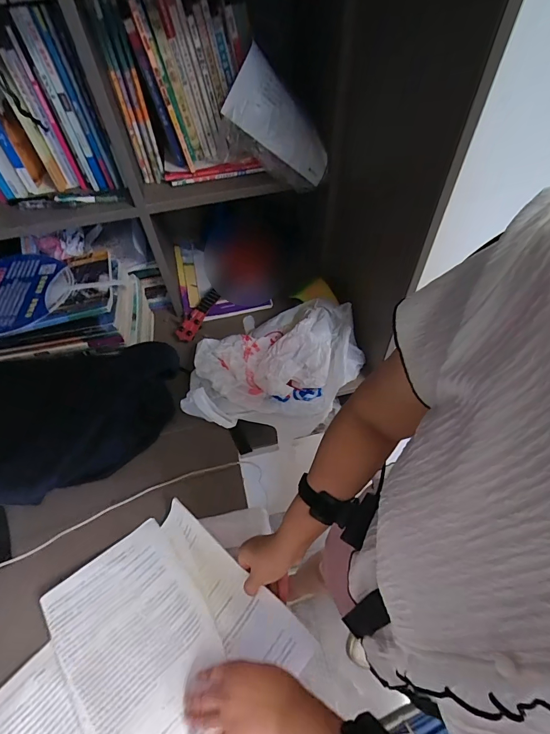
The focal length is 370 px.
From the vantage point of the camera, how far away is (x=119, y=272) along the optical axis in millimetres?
786

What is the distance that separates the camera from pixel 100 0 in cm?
51.5

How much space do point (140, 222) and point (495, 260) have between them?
0.668 m

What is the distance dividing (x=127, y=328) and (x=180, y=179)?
1.003 feet

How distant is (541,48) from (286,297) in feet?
3.180

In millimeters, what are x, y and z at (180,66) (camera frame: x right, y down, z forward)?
(-157, -498, 618)

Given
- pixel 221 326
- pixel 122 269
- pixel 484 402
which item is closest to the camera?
pixel 484 402

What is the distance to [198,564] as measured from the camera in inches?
23.28

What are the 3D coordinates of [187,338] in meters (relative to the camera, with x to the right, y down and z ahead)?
(-0.201, -0.065, 0.862)

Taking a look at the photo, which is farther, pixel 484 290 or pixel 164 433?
pixel 164 433

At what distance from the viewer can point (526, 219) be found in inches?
8.54

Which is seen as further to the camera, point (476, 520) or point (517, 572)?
point (476, 520)

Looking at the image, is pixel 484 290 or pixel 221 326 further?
pixel 221 326

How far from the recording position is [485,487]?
22.0 cm

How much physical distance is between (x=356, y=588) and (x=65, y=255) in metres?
0.810

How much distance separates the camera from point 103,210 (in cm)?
68.3

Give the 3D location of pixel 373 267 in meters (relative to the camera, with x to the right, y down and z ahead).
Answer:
(0.172, -0.174, 0.650)

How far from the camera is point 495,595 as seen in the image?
213 mm

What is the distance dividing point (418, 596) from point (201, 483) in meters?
0.479

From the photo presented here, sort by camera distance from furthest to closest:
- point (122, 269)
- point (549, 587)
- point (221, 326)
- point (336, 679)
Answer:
point (336, 679) → point (221, 326) → point (122, 269) → point (549, 587)

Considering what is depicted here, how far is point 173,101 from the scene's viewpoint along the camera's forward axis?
629 millimetres

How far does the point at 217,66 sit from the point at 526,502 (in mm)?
764

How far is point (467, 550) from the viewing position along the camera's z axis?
23.1 cm
